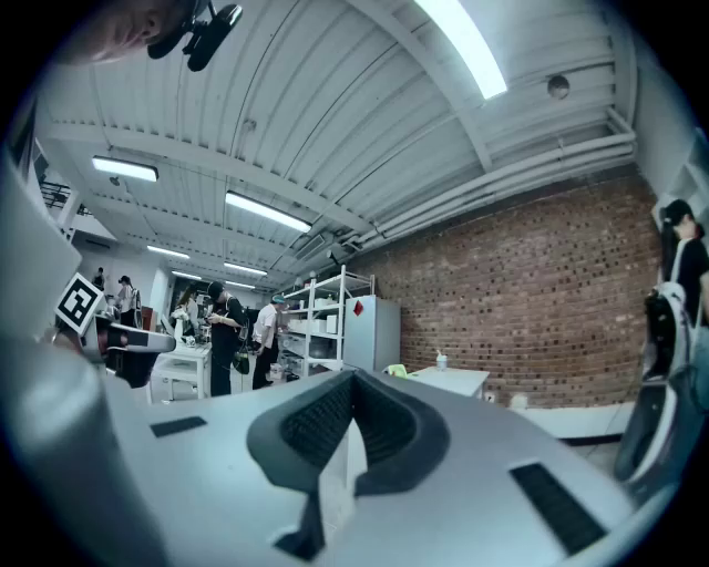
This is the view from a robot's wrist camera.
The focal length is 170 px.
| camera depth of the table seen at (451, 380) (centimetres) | 111 |
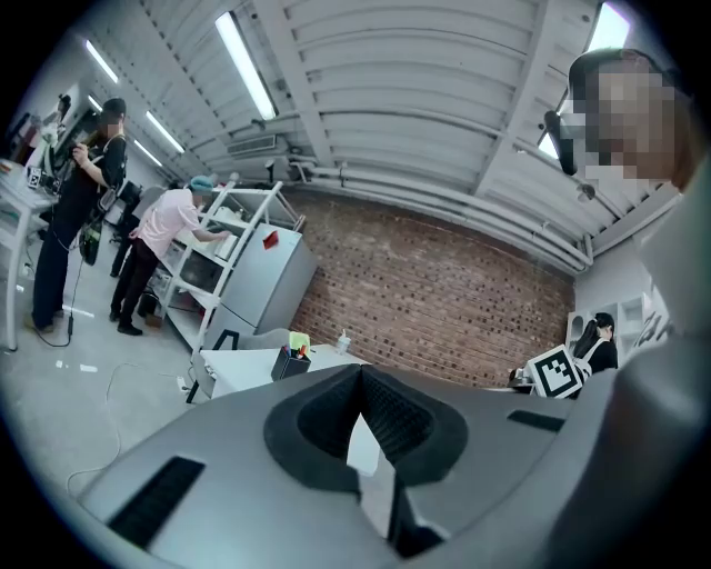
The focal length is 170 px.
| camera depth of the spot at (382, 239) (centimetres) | 192 |
